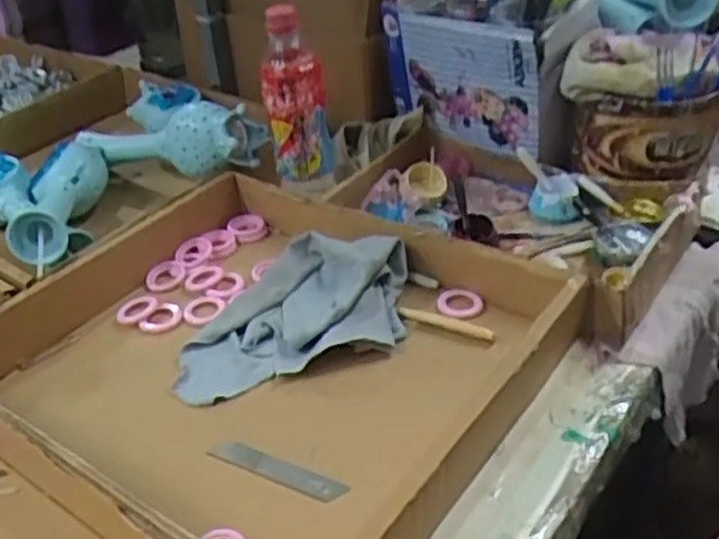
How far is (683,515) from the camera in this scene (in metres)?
0.888

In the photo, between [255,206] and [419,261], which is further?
[255,206]

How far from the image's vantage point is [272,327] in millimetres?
602

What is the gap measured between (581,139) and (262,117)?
1.217 feet

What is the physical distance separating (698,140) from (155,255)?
0.511m

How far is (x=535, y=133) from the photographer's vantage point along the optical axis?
29.28 inches

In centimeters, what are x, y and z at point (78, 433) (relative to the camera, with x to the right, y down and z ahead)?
(-20.4, 11.9, 53.8)

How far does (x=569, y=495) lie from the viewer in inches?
19.02

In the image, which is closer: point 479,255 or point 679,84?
point 479,255

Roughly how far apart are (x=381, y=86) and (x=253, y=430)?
577 millimetres

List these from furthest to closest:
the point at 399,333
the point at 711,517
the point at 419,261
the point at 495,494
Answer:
the point at 711,517 > the point at 419,261 > the point at 399,333 > the point at 495,494

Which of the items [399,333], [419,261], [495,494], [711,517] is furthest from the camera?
[711,517]

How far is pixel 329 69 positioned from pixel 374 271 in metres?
0.360

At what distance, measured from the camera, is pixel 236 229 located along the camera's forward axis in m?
0.740

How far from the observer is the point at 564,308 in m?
0.547

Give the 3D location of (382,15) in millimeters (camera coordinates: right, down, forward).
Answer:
(24, -263, 784)

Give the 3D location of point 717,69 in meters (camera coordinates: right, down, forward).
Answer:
(0.318, -0.178, 0.692)

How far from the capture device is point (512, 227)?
739mm

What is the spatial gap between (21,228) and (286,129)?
0.840ft

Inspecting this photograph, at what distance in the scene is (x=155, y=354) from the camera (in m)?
0.602

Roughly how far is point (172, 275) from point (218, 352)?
13.0 cm

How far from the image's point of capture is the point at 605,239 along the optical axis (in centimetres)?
68.6
